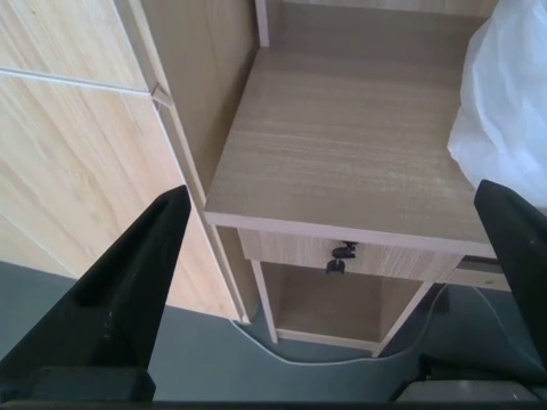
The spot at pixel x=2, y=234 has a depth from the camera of 0.885m.
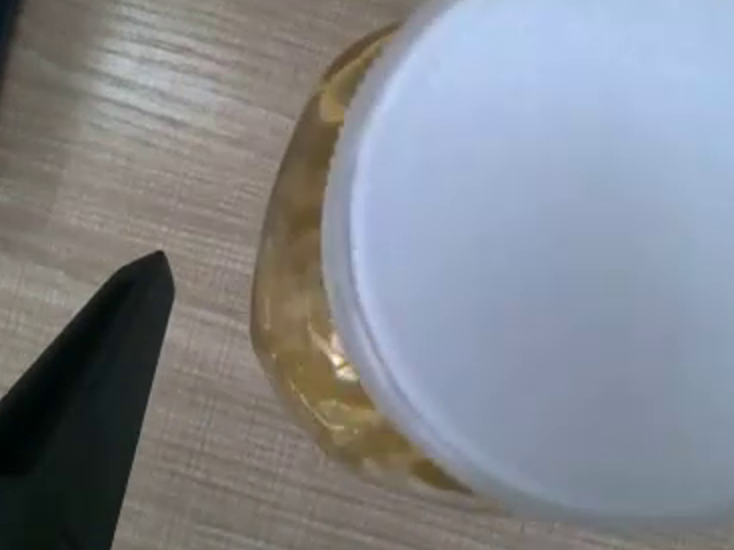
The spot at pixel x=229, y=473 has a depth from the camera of 0.209m.
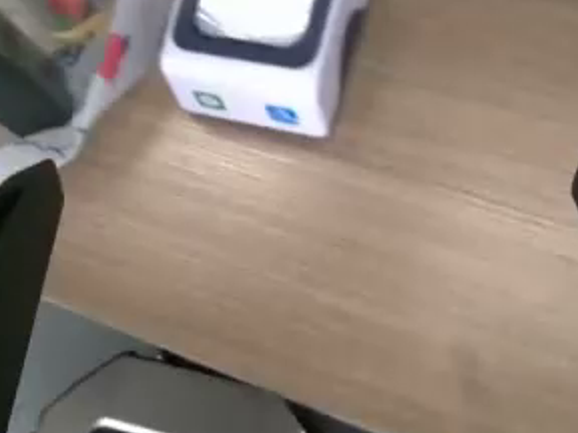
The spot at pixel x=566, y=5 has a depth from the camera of 0.388m.
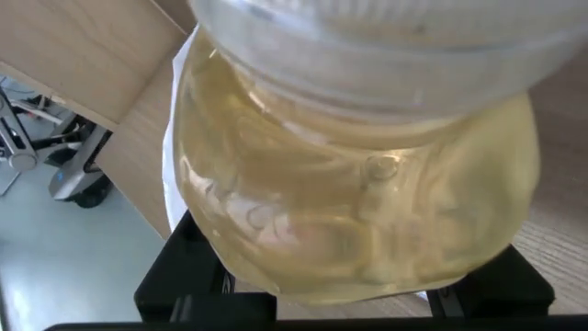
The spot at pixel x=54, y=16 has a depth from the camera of 0.507m.
